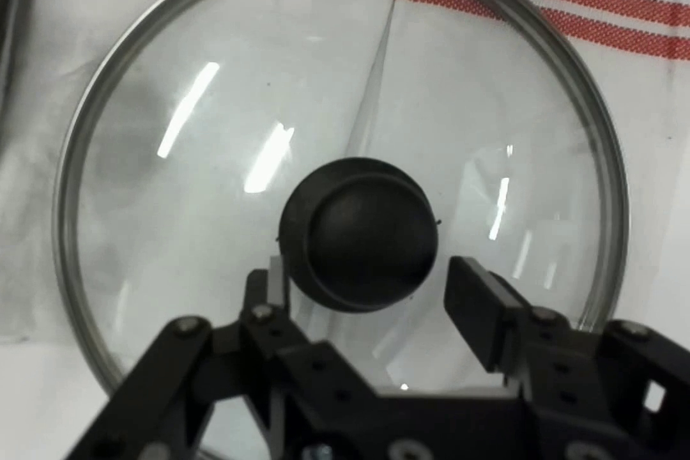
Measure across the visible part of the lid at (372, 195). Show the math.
True size ≈ 24.5 cm
Opposite edges: (57, 195), (625, 195)
Size in pixels = 625 - 57 = 568 px
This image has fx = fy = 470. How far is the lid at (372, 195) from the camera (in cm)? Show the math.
Depth = focal length × true size / size in pixels = 470 × 24.5 / 568 = 20.3 cm
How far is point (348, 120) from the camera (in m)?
0.207
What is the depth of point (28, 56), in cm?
19.9
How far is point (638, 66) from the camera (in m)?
0.211
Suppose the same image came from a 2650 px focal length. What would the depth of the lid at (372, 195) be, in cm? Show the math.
Depth = focal length × true size / size in pixels = 2650 × 24.5 / 568 = 114.3 cm
